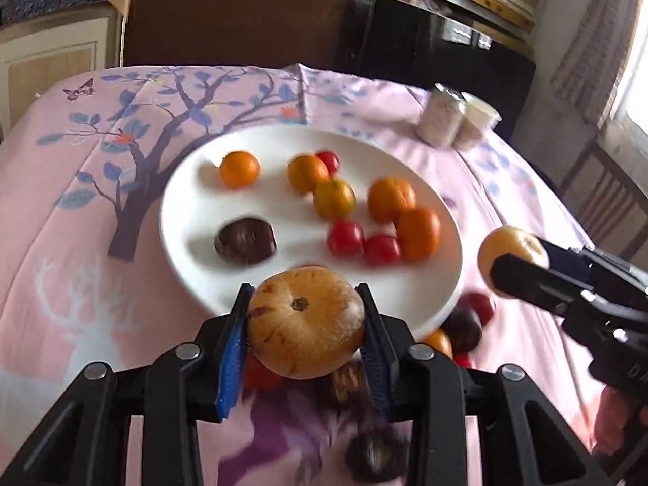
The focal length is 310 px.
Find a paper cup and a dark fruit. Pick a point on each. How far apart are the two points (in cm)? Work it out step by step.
Paper cup: at (478, 118), depth ≈ 42.7 cm
Dark fruit: at (245, 240), depth ≈ 22.0 cm
Gap in the image plane ≈ 36.4 cm
Depth gap = 42.7 - 22.0 = 20.7 cm
Straight-line distance = sqrt(gap in the image plane^2 + depth gap^2) = sqrt(36.4^2 + 20.7^2) = 41.9 cm
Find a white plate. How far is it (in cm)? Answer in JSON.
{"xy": [186, 207], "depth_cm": 23.9}
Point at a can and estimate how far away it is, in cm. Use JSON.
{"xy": [442, 116], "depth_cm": 42.4}
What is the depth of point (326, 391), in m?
0.16
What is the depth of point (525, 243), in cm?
12.7
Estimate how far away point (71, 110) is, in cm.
34.4
